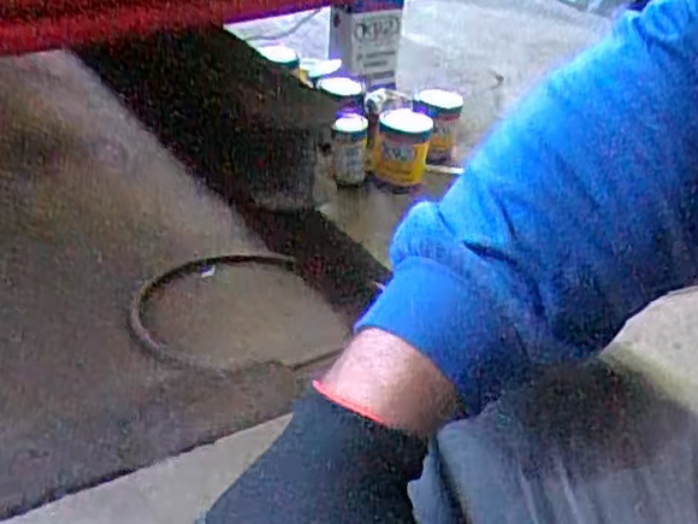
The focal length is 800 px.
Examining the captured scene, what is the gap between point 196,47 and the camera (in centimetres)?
119.6

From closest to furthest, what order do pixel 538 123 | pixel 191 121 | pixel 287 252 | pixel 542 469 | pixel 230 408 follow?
pixel 538 123
pixel 542 469
pixel 230 408
pixel 191 121
pixel 287 252

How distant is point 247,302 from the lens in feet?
5.071

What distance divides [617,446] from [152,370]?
3.014 feet

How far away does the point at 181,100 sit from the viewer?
134.8 centimetres

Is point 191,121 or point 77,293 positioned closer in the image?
point 77,293

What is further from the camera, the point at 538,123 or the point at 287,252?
the point at 287,252

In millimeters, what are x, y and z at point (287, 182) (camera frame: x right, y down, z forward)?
(-114, -147, 1492)

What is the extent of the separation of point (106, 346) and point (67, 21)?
487mm

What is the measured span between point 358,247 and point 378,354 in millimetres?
1258

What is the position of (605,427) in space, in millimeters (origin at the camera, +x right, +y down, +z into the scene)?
(130, 83, 404)

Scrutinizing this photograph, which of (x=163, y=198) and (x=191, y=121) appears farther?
(x=163, y=198)

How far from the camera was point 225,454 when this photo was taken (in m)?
1.039

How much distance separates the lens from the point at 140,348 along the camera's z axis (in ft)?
3.978

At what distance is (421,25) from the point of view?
2.094 meters

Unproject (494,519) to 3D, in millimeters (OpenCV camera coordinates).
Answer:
(76, 134, 416)

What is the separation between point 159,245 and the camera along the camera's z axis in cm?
161.9

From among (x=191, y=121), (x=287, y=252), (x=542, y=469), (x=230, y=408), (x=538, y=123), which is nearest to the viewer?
(x=538, y=123)

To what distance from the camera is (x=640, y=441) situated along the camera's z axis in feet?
1.319

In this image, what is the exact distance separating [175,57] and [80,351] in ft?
1.492

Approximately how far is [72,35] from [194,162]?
24.31 inches

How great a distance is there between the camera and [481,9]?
7.941 feet

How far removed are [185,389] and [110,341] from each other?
0.143 meters
